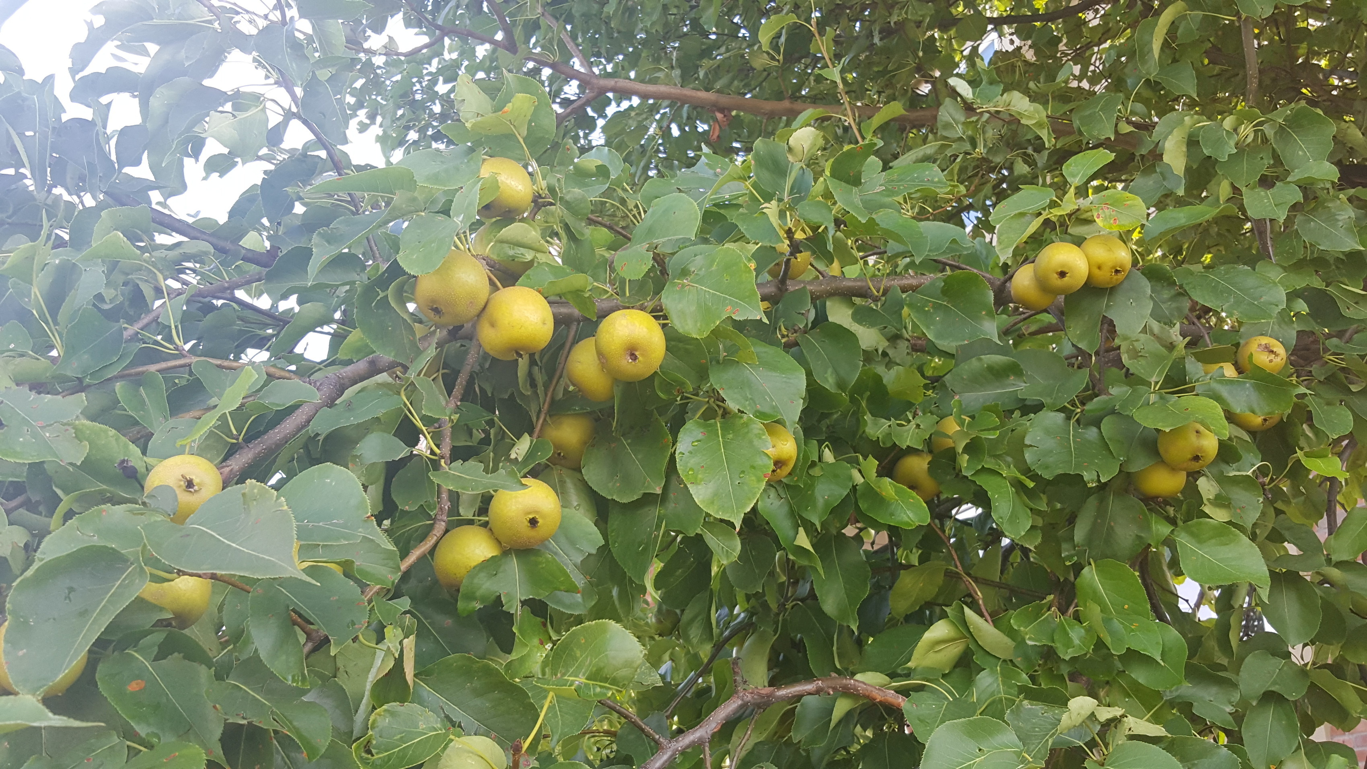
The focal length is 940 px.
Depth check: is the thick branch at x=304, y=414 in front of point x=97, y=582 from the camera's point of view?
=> nope
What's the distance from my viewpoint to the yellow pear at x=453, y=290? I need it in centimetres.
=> 55.4 cm
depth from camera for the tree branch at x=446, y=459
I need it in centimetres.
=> 52.9 cm
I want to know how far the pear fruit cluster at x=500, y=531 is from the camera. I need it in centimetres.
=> 54.6 cm
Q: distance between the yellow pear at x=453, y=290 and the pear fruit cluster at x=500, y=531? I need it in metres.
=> 0.144 m
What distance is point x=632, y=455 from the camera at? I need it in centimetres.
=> 60.6 cm
